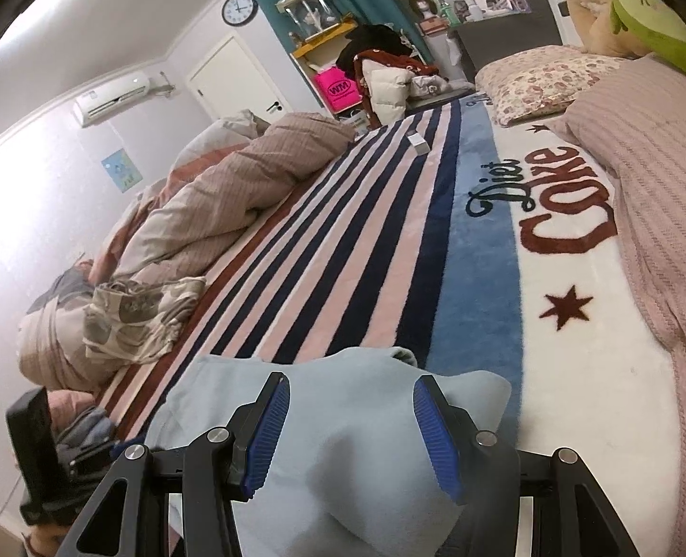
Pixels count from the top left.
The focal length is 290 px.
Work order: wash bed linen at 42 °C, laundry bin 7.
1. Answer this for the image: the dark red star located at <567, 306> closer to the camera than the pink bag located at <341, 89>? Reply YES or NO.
YES
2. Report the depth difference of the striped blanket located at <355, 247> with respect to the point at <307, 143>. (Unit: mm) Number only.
-398
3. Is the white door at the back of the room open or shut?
The white door is shut.
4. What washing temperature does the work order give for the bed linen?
42 °C
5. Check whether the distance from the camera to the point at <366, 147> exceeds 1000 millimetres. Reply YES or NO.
NO
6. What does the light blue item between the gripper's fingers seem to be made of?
It seems to be made of soft fabric.
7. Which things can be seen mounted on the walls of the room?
A clock, an air conditioner and a small blue poster
